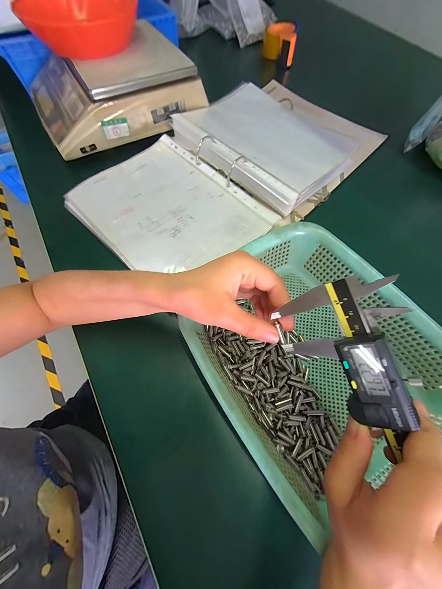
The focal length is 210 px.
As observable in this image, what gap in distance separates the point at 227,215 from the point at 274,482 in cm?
35.3

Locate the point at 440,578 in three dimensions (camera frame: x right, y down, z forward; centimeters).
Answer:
(10.5, 13.7, 10.2)

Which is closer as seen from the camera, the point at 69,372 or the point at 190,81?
the point at 190,81

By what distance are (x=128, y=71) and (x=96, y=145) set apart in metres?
0.14

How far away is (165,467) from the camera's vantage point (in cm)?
24.3

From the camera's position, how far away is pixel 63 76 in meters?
0.42

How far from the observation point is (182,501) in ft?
0.76

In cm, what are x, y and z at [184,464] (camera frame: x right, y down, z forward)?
(-4.2, 19.6, 24.4)

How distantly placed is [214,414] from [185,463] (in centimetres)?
6.0

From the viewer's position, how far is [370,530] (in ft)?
0.39

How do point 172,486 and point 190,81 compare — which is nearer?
point 172,486

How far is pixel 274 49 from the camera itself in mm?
602

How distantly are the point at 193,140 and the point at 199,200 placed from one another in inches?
5.55

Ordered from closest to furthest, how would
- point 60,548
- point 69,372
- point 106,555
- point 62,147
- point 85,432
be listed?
point 60,548
point 106,555
point 85,432
point 62,147
point 69,372

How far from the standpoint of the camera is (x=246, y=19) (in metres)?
0.65

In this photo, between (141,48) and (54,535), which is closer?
(54,535)

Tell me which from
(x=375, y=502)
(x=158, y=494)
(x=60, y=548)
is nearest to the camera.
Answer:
(x=375, y=502)

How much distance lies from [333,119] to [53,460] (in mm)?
808

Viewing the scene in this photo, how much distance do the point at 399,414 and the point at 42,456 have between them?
0.30 m

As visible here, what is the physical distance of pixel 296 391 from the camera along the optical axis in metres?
0.26

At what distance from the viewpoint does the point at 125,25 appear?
366 mm

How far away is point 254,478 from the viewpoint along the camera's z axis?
9.47 inches

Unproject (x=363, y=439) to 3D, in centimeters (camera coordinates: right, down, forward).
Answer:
(9.5, 9.7, 14.2)
